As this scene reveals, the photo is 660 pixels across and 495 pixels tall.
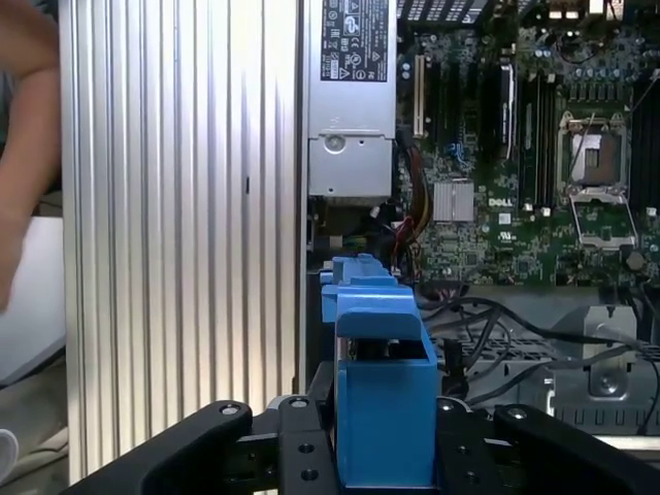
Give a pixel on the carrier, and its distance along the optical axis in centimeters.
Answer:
(376, 341), 10.1 centimeters

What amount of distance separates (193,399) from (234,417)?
16.36 inches

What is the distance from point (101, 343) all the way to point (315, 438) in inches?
18.35

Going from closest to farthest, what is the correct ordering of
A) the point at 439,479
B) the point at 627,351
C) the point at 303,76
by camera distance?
the point at 439,479 < the point at 303,76 < the point at 627,351

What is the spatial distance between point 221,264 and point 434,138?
27.8 centimetres

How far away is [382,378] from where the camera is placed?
0.320 feet

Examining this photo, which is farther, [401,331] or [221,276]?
[221,276]

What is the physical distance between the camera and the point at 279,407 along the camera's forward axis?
115mm

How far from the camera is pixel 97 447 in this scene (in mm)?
480

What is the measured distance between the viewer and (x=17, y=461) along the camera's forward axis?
44.7 centimetres

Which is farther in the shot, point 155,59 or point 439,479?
point 155,59

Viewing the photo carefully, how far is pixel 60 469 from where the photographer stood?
0.543 m

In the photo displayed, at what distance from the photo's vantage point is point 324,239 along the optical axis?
33.9 cm

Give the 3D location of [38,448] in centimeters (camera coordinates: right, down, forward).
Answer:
(-35.1, 23.6, 48.7)

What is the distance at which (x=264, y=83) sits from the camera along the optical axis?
0.471m

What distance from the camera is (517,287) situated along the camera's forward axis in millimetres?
467

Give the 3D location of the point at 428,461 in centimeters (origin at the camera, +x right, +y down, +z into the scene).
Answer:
(2.4, 5.0, 9.7)

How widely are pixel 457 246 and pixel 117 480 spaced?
0.419m
